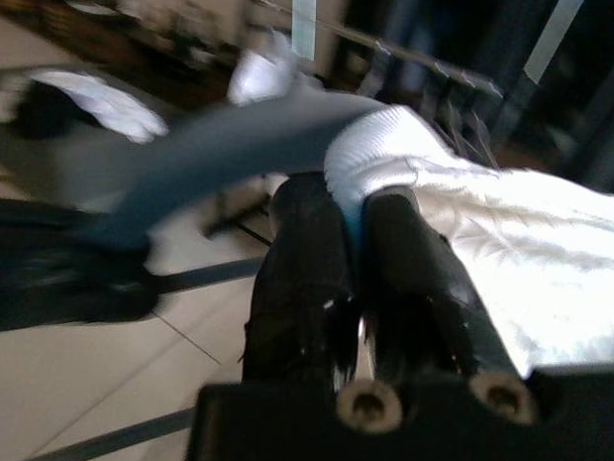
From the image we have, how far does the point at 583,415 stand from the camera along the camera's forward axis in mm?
58

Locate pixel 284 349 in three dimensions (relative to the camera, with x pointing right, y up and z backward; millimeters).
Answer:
(-4, -24, -79)

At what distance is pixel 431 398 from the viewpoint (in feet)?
0.201

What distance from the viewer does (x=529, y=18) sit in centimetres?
82.5

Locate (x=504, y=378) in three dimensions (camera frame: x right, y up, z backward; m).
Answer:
(0.031, -0.023, -0.062)

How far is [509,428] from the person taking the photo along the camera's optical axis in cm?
5.8

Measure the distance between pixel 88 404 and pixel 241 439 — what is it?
38.53 inches

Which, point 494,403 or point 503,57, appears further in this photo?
point 503,57

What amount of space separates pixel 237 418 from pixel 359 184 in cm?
4.5

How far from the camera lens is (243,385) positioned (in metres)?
0.064

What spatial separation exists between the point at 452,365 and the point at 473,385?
0.036 feet

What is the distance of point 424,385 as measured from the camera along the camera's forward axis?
2.47 inches

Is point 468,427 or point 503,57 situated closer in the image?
point 468,427

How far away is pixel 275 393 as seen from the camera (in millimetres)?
62

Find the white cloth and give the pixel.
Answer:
(466, 210)

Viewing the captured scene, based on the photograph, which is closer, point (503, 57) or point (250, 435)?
point (250, 435)

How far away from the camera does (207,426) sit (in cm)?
5.9
